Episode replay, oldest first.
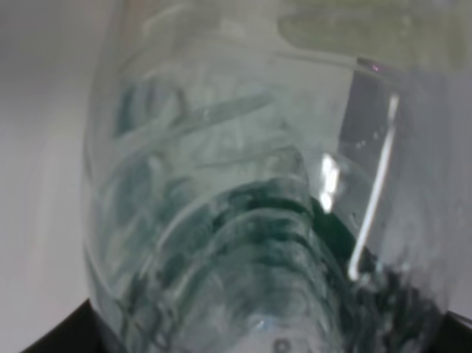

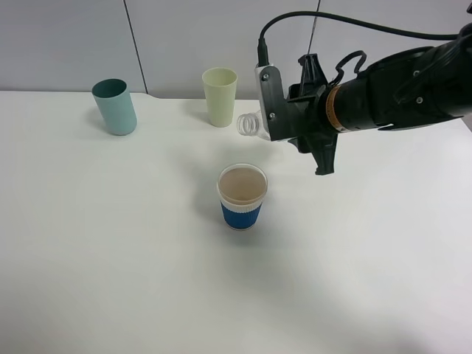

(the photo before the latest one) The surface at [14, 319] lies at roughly 19 centimetres from the camera.
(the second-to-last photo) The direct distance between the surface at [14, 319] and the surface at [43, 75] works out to 10 centimetres.
